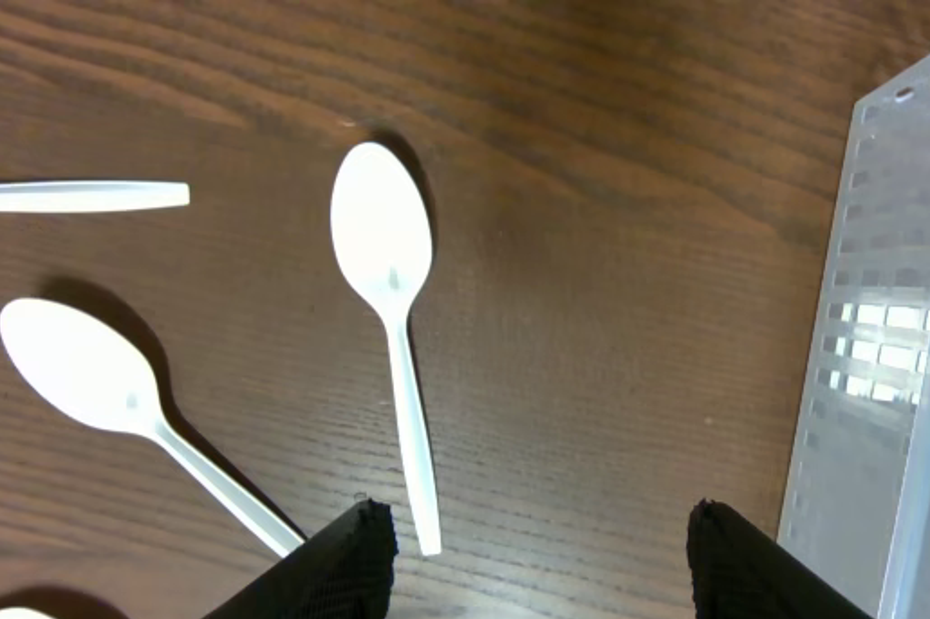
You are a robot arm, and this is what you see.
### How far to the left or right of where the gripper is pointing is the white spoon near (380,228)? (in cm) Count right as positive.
-6.1

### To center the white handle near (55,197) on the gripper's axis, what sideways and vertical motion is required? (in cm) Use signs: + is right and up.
-18.6, 1.8

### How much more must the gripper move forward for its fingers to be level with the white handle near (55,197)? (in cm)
15.3

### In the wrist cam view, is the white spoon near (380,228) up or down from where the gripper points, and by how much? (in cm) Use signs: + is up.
0.5

